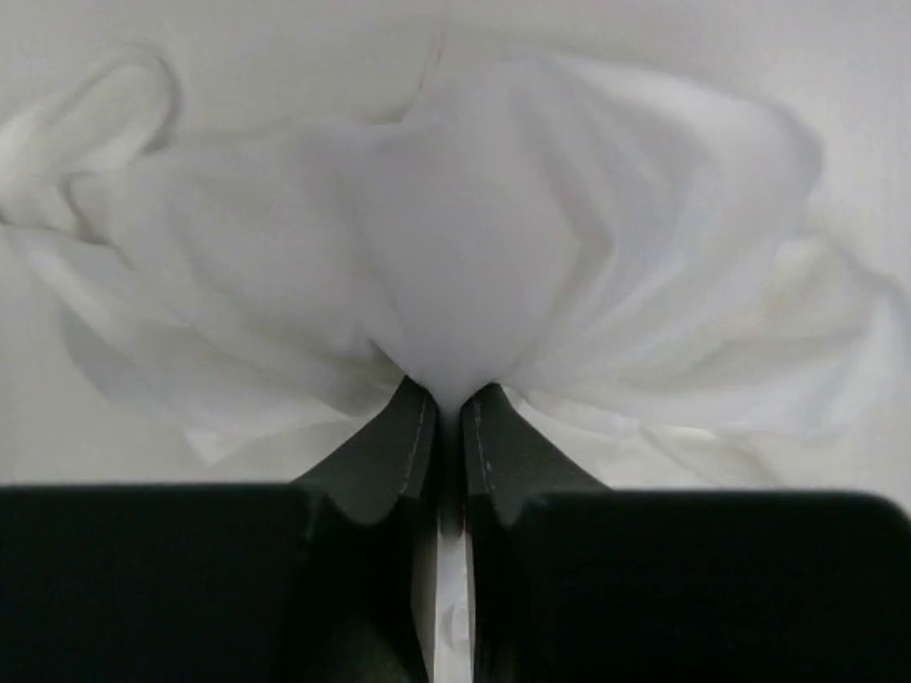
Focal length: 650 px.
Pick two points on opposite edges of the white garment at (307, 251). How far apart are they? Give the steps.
True size ≈ 25.8 cm
Edge pixels: (21, 253), (838, 250)
Apparent size = √((838 - 21)² + (253 - 250)²) = 817 px
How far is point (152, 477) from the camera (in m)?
0.22
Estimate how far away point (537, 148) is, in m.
0.17
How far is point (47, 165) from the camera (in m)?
0.20
